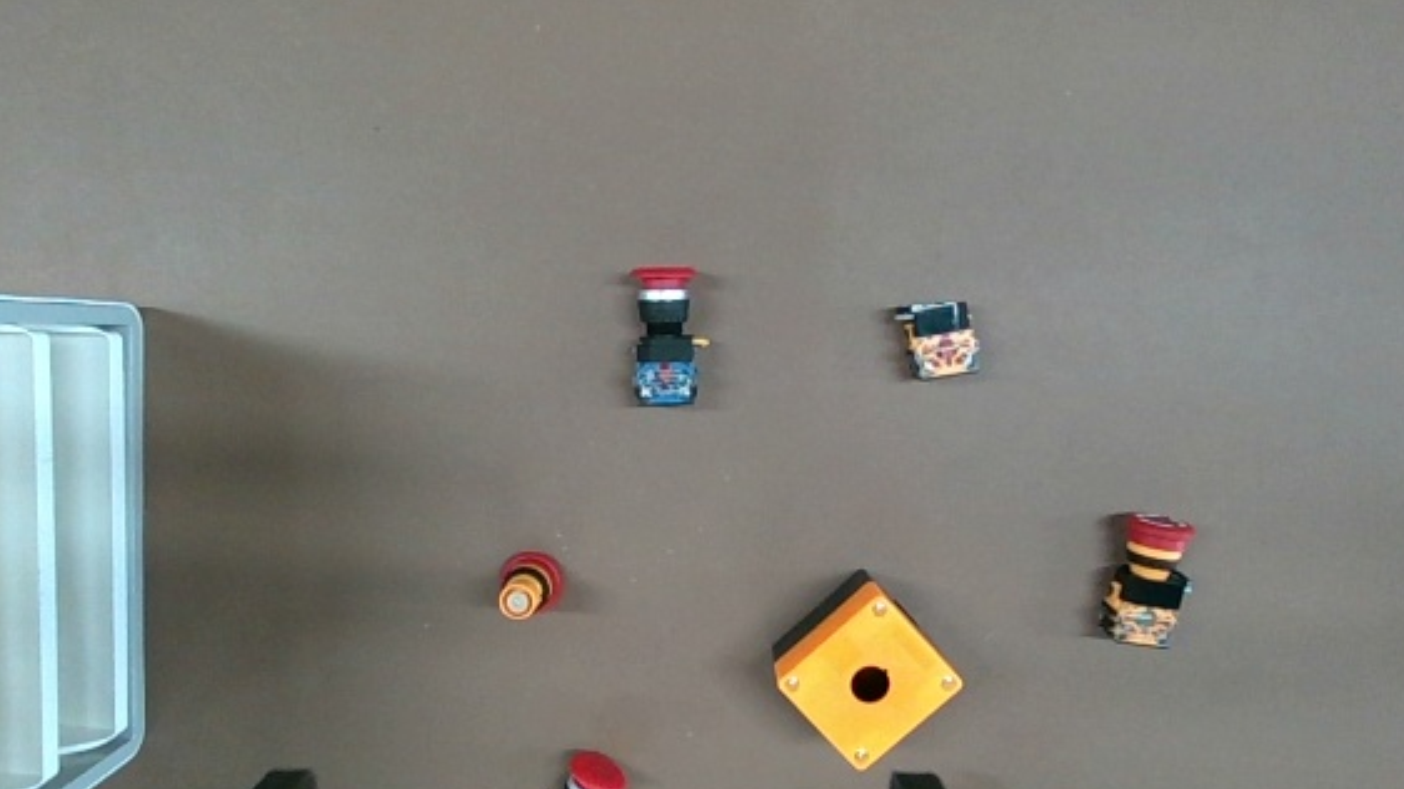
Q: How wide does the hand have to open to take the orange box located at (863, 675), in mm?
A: My estimate is 78 mm.
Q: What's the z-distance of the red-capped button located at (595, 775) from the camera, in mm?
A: Approximately 591 mm.
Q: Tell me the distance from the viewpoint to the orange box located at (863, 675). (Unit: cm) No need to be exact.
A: I'd say 55 cm.
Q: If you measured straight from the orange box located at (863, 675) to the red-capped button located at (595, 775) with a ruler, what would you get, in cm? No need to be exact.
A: Best guess: 18 cm.
